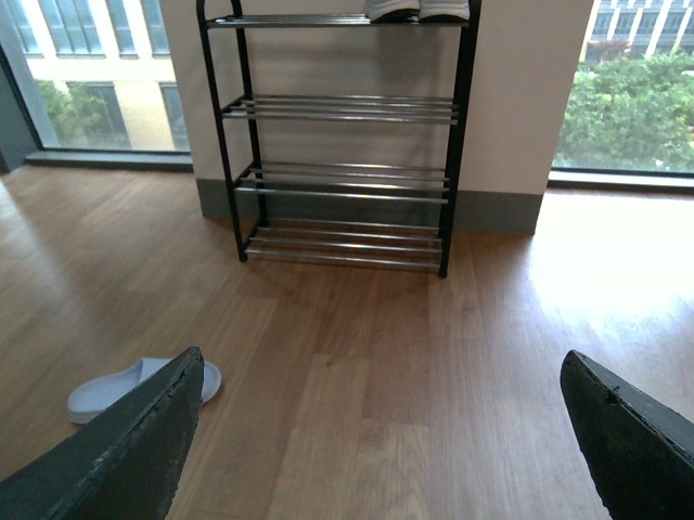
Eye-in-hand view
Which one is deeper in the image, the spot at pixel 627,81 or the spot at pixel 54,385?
the spot at pixel 627,81
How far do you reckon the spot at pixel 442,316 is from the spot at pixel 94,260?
0.9 metres
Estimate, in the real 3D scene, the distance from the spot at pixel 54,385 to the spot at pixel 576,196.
1.5 metres
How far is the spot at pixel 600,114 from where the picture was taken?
1.4 metres
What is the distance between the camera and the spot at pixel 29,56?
1.6 metres
